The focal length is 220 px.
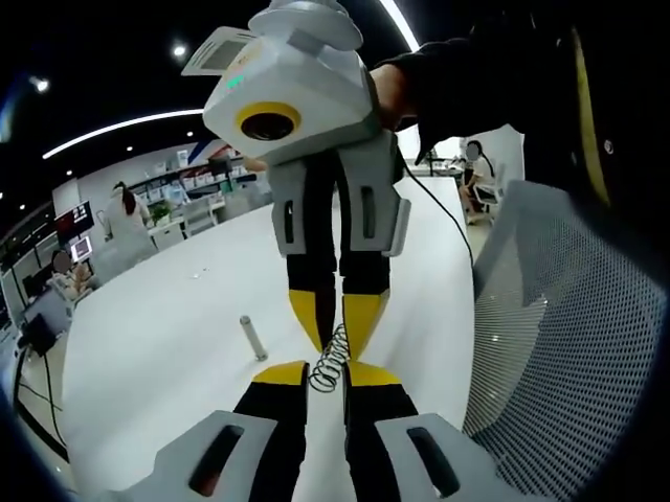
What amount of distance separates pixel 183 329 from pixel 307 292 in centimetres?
29.5

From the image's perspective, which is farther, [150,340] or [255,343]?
[150,340]

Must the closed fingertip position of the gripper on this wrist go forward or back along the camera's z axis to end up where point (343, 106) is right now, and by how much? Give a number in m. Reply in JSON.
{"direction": "back", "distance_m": 0.041}

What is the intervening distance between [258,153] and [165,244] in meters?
3.05

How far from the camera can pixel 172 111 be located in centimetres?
242.8

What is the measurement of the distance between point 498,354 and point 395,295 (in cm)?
16.9

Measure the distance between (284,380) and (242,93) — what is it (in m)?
0.12

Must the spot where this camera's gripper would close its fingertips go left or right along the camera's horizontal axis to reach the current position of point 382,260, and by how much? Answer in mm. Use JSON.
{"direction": "right", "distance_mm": 23}

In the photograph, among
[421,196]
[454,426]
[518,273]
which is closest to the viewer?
[454,426]

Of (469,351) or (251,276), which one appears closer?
(469,351)

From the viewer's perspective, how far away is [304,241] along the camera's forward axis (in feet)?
0.43

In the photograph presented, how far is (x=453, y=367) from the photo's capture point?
17.4 cm

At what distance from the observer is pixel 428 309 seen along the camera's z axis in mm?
263

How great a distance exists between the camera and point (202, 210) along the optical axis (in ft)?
9.04

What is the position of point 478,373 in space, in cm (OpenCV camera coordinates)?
(15.0, 11.6, 16.4)

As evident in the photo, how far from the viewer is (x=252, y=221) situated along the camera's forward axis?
1028 mm

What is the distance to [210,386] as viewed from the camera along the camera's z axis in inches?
7.58

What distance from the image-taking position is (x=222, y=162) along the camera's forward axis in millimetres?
3606

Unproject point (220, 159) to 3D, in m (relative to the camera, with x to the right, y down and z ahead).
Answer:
(-2.118, -1.919, 3.585)

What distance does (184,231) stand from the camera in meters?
2.55

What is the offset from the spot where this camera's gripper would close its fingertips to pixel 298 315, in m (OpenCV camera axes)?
(-0.024, -0.022, 0.023)

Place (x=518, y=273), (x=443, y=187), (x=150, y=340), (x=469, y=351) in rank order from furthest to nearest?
(x=443, y=187), (x=150, y=340), (x=518, y=273), (x=469, y=351)

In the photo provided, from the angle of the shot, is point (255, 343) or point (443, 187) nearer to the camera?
point (255, 343)

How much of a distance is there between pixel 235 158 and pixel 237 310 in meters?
6.27

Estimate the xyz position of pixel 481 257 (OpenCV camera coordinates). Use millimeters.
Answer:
(261, -2, 320)

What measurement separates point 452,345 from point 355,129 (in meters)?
0.22

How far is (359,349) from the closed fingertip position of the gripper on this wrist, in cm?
1.6
